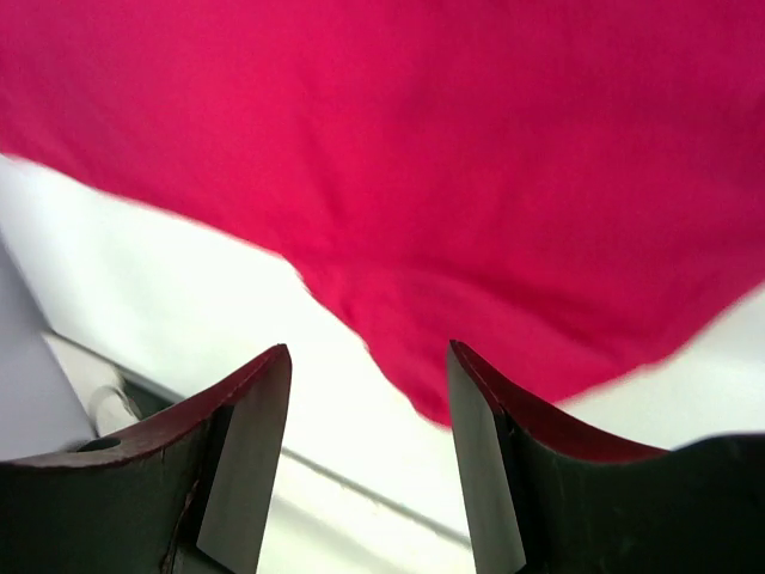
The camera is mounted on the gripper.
> Whether the crimson cloth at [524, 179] is to the gripper's right.
[A] No
[B] Yes
B
> How far ahead, along the approach direction, is the crimson cloth from the gripper fingers?
[A] 20 centimeters
[B] 10 centimeters
B
